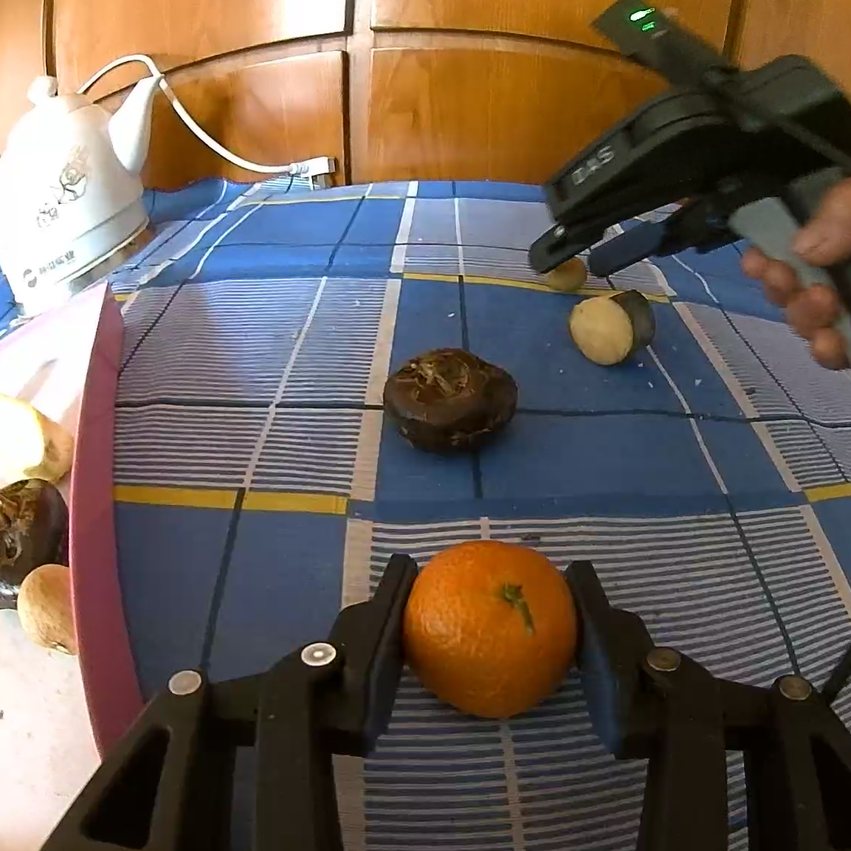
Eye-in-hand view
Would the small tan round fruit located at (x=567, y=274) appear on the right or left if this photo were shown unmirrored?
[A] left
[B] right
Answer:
B
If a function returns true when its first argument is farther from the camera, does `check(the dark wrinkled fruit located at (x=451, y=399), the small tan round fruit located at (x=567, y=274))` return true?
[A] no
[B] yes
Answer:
A
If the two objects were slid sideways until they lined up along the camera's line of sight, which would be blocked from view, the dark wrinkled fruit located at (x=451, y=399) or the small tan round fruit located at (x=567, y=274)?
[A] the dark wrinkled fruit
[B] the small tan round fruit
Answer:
B
